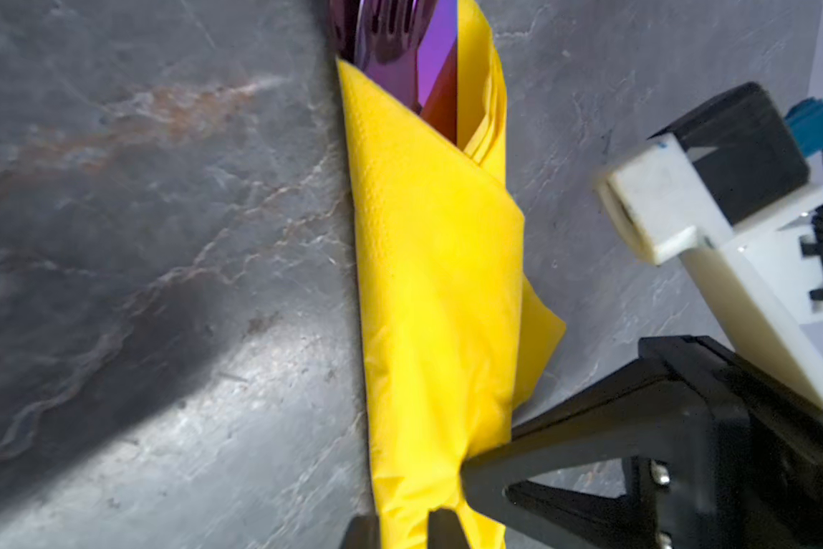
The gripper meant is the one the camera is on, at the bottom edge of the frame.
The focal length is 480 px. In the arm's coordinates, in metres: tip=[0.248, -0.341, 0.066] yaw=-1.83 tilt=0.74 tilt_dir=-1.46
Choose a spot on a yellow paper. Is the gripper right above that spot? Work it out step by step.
Yellow paper: pixel (460, 329)
Where the gripper would land: (270, 435)
Error right in the image ~ 0.058 m
Error up in the image ~ 0.020 m
Image right, in the arm's axes = (cos(yaw), sin(yaw)) = (cos(-1.83), sin(-1.83)) = (-0.256, -0.967)
Image up, in the arm's axes = (-sin(yaw), cos(yaw)) = (0.967, -0.256)
Move = error right * image right + error up * image up = 0.058 * (-0.256, -0.967) + 0.020 * (0.967, -0.256) = (0.004, -0.061) m
New position = tip + move = (0.248, -0.341) + (0.004, -0.061) = (0.252, -0.402) m
Length of the move = sqrt(0.004**2 + (-0.061)**2) = 0.061 m
Lined up (within 0.02 m)? 0.061 >= 0.02, so no
